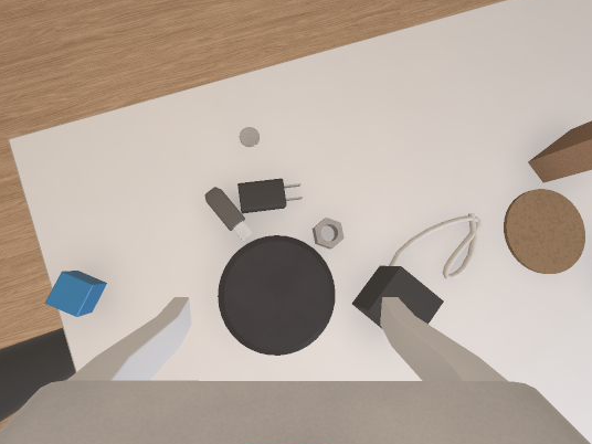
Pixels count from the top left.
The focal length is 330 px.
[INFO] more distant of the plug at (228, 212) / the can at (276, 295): The plug.
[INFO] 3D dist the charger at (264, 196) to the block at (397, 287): 14.0cm.
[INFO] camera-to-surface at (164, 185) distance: 30.9cm.
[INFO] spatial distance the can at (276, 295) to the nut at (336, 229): 12.9cm.
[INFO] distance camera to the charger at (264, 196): 30.4cm.
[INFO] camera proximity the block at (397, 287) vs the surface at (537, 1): The block at (397, 287).
